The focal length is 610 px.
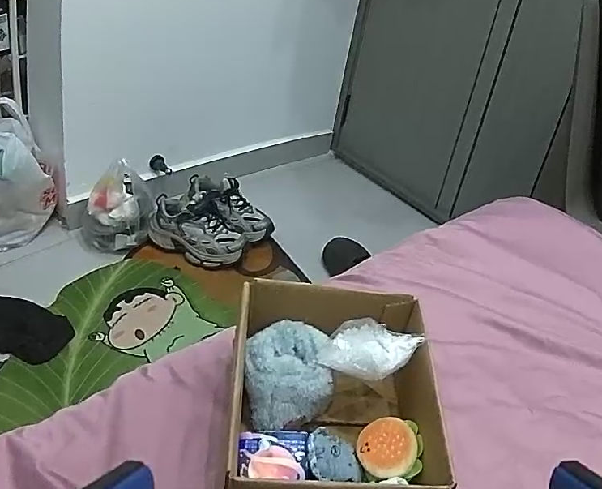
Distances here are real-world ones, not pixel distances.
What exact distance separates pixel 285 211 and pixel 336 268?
295 mm

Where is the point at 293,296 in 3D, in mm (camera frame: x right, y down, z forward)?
(-6, 43, 506)

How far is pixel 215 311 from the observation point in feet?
4.063

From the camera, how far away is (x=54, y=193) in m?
1.368

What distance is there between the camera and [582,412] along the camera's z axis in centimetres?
53.8

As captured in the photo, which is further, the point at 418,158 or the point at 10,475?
the point at 418,158

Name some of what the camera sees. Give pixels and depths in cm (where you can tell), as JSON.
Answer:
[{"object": "pink packet", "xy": [268, 460], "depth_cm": 41.0}, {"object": "small blue plush", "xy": [333, 456], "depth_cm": 42.8}, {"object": "cartoon rug", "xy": [118, 334], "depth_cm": 114.6}, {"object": "clear plastic bag", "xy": [369, 350]}, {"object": "burger plush", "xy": [390, 448], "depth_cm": 43.1}]

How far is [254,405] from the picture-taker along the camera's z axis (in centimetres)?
46.0

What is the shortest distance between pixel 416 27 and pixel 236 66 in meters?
0.496

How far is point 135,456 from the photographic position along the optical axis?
0.437 meters

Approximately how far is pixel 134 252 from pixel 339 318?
0.941 meters

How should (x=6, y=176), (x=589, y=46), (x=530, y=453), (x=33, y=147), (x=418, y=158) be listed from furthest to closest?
(x=418, y=158), (x=33, y=147), (x=6, y=176), (x=589, y=46), (x=530, y=453)

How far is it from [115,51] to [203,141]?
390 mm

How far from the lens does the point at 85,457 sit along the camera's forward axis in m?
0.423

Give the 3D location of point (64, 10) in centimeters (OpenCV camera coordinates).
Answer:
(-49.7, -49.9, 112.9)

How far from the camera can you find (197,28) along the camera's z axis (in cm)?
138.1

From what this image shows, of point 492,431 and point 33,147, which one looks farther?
point 33,147

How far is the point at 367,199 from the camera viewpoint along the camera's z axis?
1726 millimetres
